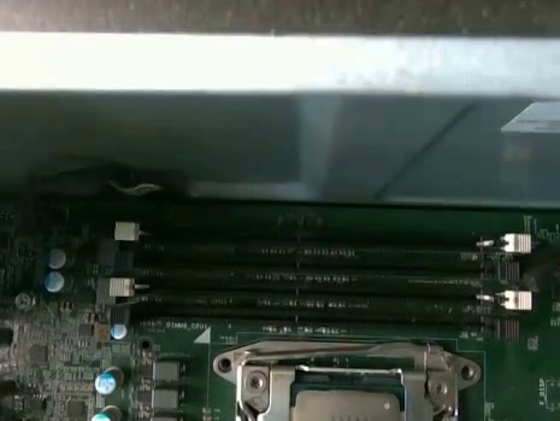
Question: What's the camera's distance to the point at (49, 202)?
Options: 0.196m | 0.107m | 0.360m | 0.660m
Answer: 0.196m

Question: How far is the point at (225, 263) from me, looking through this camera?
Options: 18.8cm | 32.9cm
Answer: 18.8cm

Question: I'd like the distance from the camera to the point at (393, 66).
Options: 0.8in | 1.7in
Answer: 1.7in

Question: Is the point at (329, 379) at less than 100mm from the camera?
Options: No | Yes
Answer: No

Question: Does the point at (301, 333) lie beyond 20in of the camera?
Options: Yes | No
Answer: No

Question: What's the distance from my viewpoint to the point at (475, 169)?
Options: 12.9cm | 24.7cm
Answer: 12.9cm

